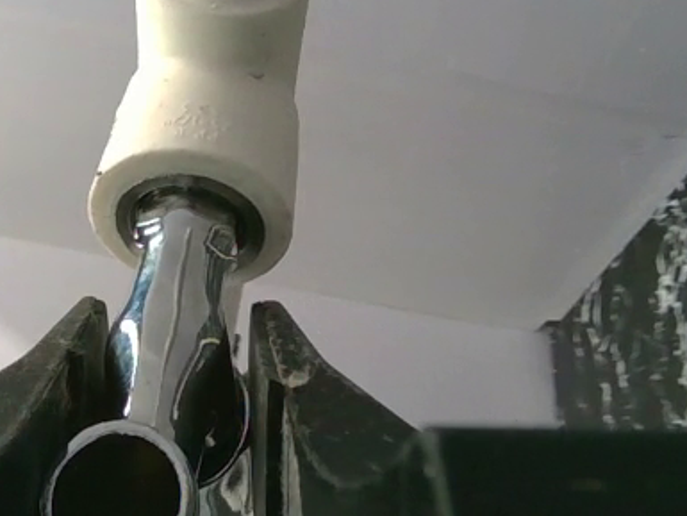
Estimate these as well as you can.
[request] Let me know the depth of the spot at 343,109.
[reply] 73.7 centimetres
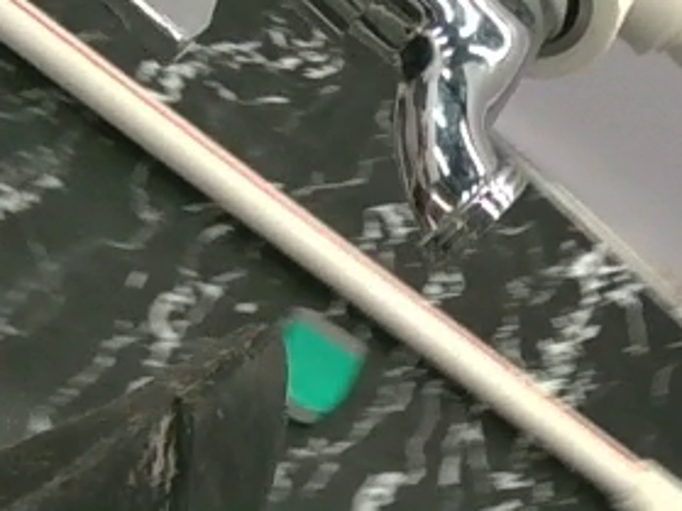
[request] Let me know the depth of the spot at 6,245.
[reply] 55.5 centimetres
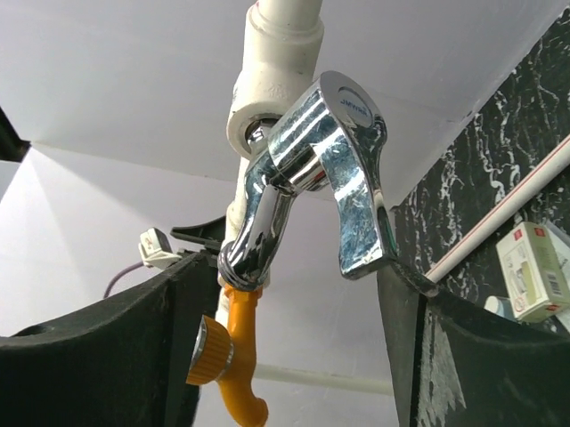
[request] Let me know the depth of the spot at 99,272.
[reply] 88.2 centimetres
